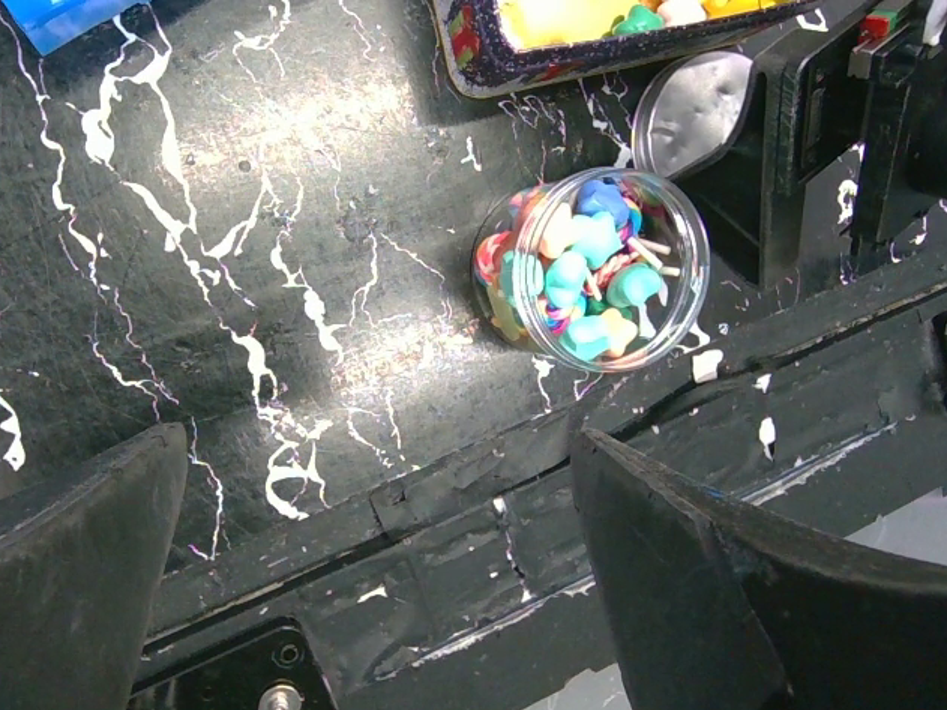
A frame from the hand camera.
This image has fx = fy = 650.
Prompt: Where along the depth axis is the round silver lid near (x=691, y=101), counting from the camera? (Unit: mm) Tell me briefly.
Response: Somewhere near 321 millimeters.

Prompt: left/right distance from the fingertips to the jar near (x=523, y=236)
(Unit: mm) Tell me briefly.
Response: 57 millimeters right.

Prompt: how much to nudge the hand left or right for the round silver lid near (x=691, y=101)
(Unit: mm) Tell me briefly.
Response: 155 millimeters right, roughly.

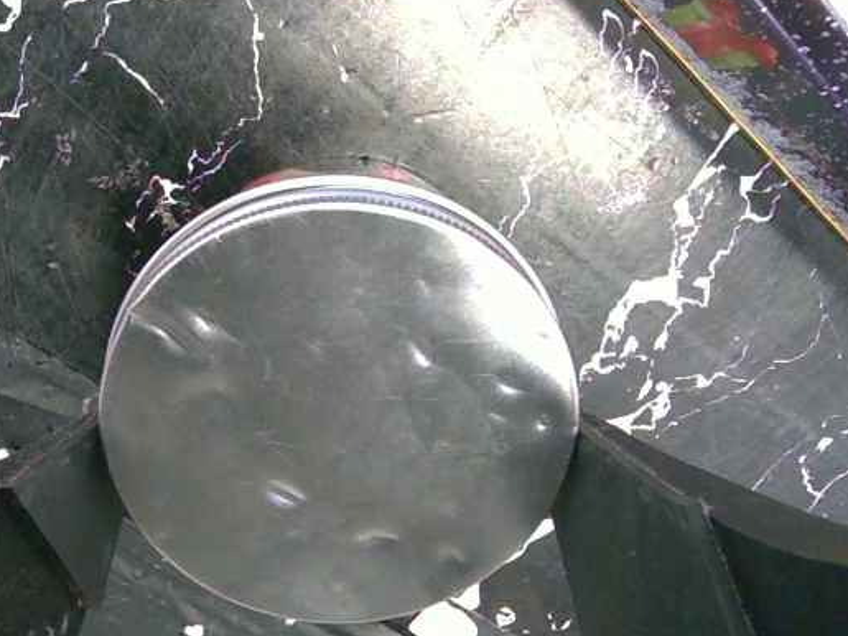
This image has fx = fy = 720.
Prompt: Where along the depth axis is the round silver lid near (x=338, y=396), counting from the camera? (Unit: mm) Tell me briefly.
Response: Somewhere near 118 millimeters.

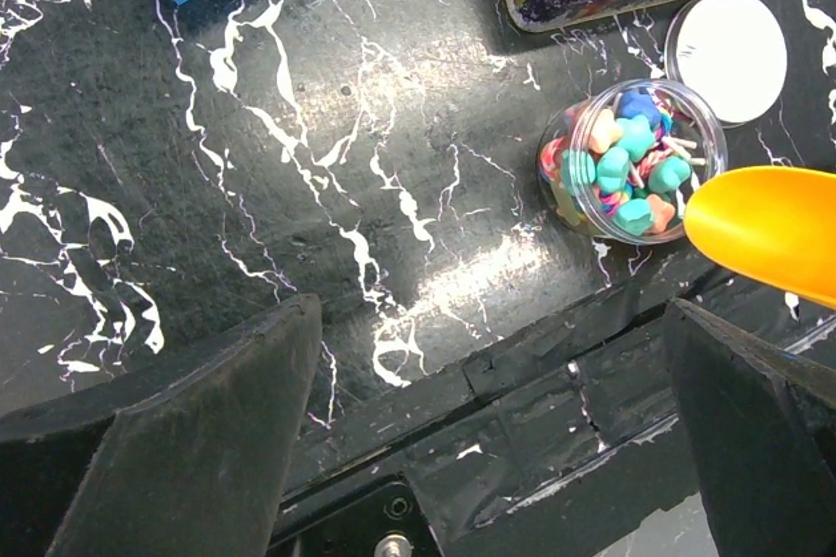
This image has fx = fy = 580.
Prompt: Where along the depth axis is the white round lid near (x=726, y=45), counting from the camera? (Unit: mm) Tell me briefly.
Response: Somewhere near 354 millimeters.

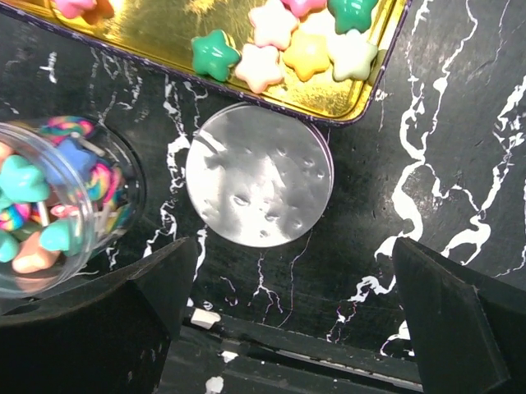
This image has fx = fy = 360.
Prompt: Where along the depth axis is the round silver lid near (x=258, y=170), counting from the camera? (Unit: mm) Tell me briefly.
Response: Somewhere near 199 millimeters.

